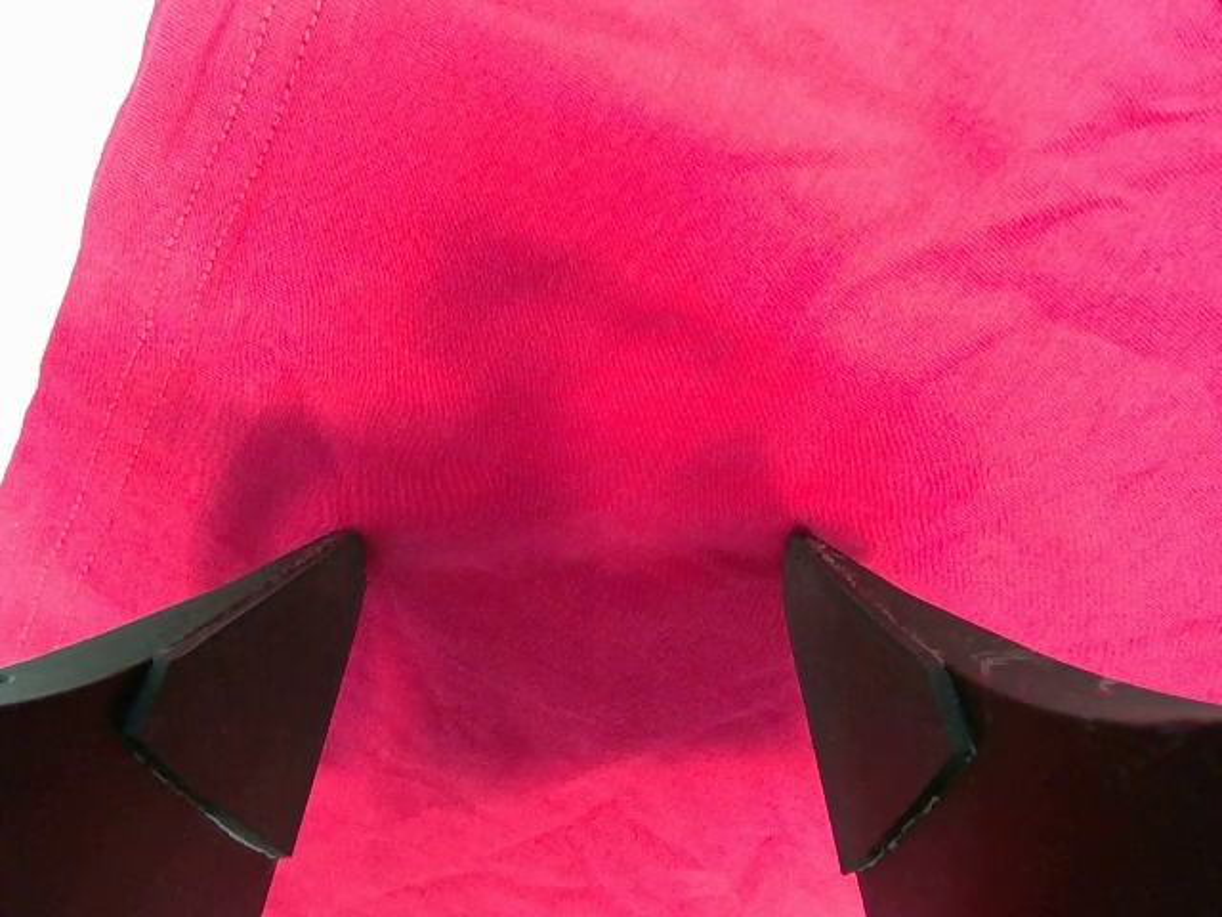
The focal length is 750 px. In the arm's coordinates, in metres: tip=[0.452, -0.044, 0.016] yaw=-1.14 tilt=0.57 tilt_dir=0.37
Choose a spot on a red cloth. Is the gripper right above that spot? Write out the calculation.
Red cloth: at (566, 297)
Spot straight below the gripper: (569, 544)
Error right in the picture ≈ 0.000 m
Error up in the picture ≈ 0.050 m
Picture right, in the arm's axes = (cos(yaw), sin(yaw)) = (cos(-1.14), sin(-1.14)) = (0.418, -0.909)
Picture up, in the arm's axes = (-sin(yaw), cos(yaw)) = (0.909, 0.418)
Move = error right * picture right + error up * picture up = 0.000 * (0.418, -0.909) + 0.050 * (0.909, 0.418) = (0.045, 0.021) m
Goal = tip + move = (0.452, -0.044) + (0.045, 0.021) = (0.497, -0.023) m
Distance to move = sqrt(0.045^2 + 0.021^2) = 0.050 m
Lined up (within 0.02 m)? 0.050 >= 0.02, so no
